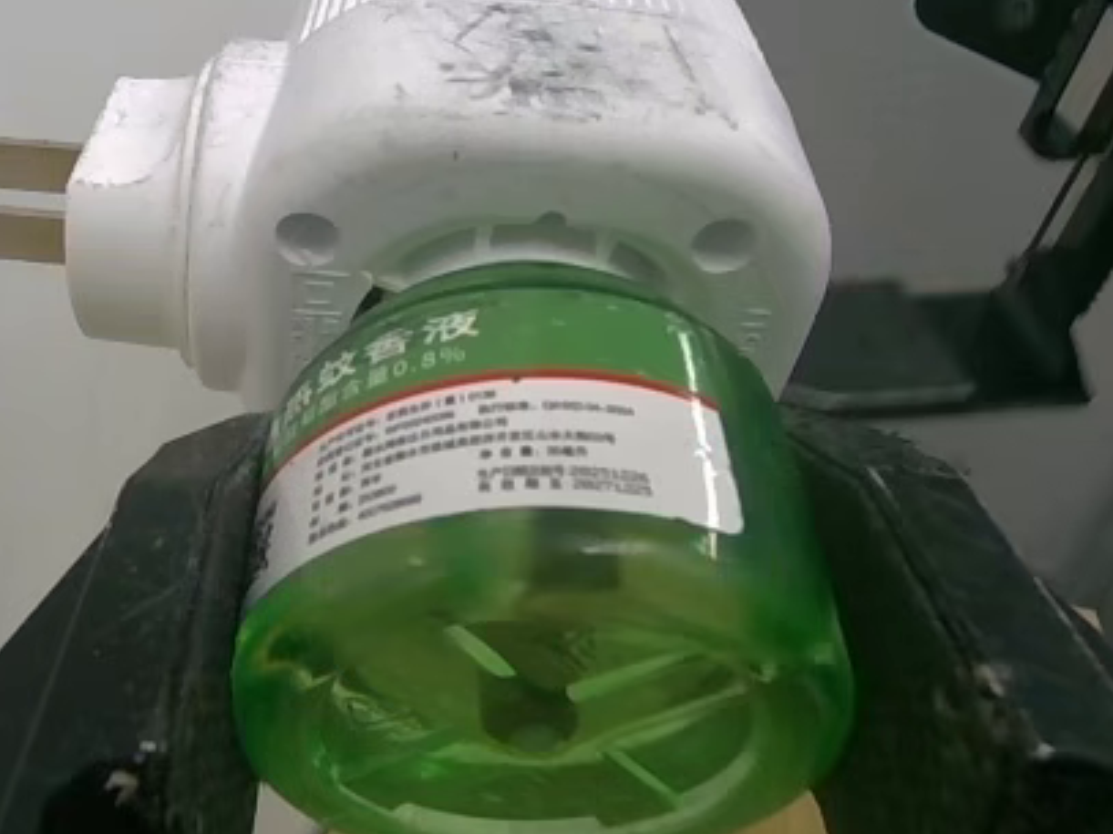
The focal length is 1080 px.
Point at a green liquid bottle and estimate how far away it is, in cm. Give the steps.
Location: (540, 638)
Edges: (255, 564), (821, 564)
Size in the image = 821 - 255 = 566 px
Real size ≈ 3.7 cm
Depth = focal length * real size / size in the image = 1080 * 3.7 / 566 = 7.1 cm
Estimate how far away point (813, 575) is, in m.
0.070
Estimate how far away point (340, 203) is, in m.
0.085
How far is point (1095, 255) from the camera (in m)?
0.161
